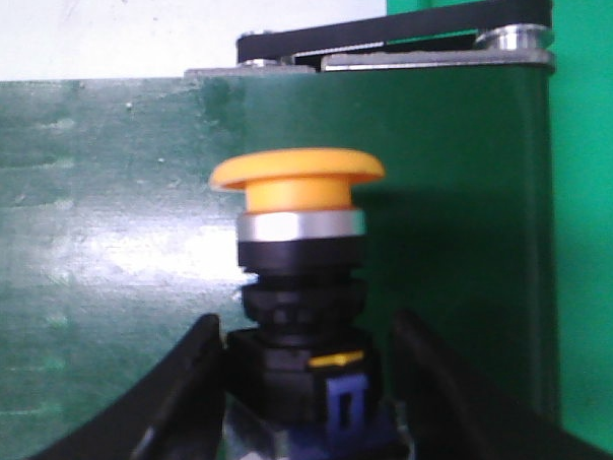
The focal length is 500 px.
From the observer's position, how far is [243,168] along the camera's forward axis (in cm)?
10.0

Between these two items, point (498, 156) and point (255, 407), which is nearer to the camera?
point (255, 407)

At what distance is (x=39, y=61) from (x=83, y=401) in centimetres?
17.7

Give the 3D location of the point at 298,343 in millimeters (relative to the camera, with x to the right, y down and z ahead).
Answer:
(-1, 22, 96)

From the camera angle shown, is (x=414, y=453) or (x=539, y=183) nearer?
(x=414, y=453)

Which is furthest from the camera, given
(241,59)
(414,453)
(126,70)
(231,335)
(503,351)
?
(126,70)

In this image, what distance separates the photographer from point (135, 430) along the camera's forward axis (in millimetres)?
70

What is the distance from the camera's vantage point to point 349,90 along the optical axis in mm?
178

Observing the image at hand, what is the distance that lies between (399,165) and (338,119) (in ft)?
0.089

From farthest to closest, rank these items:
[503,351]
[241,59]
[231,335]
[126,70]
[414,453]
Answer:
[126,70] → [241,59] → [503,351] → [231,335] → [414,453]

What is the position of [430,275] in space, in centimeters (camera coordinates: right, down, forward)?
(4.3, 1.6, 17.2)

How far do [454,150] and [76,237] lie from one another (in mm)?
138

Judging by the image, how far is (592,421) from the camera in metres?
0.229

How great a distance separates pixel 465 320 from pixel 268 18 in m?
0.176

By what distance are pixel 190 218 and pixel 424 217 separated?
0.083 metres

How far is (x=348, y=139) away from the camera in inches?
6.97

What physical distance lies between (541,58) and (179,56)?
6.62 inches

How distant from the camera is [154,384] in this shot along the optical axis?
0.272 feet

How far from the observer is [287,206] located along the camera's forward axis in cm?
9.9

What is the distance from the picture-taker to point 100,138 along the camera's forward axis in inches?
7.29

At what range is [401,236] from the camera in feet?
0.569

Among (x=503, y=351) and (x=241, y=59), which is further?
(x=241, y=59)

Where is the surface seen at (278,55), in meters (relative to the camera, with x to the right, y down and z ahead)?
(-0.011, -0.071, 0.202)
